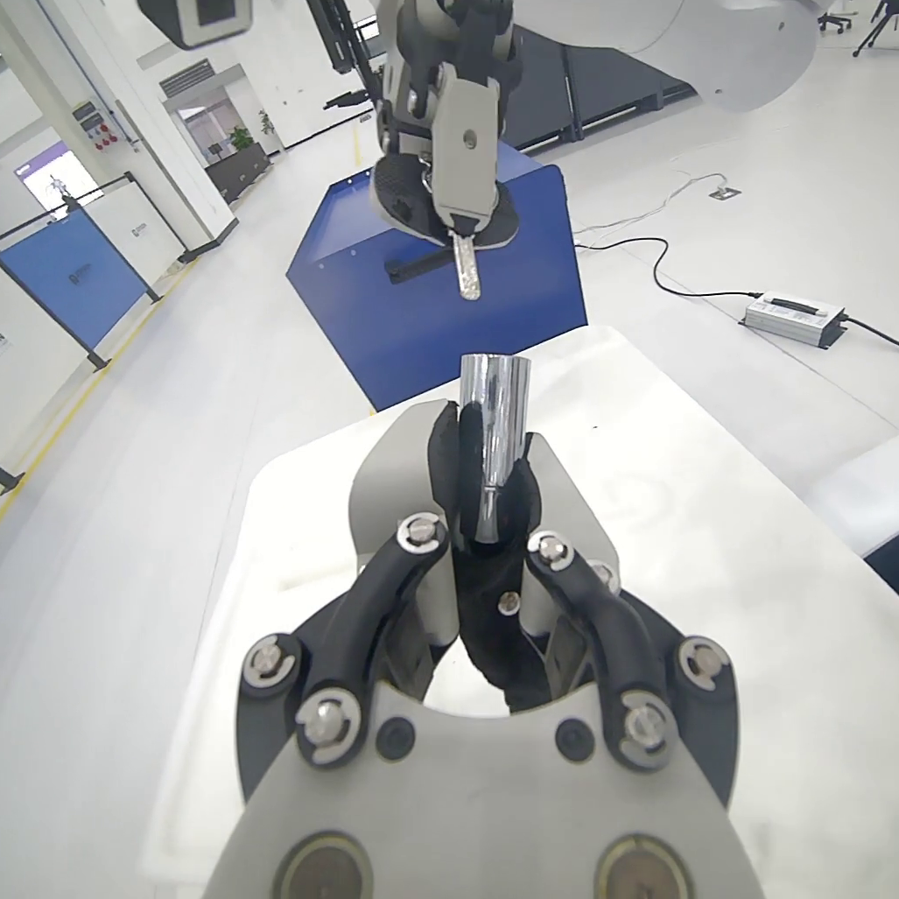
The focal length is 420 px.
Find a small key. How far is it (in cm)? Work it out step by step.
Position in the image: (463, 245)
Edge pixels: (461, 236), (472, 299)
Apparent span = √((472 − 461)² + (299 − 236)²) = 64 px
True span ≈ 2.3 cm
Distance = focal length × true span / apparent span = 420 × 2.3 / 64 = 15.1 cm
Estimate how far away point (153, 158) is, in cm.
451.6
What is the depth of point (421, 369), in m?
0.714
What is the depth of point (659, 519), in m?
0.391
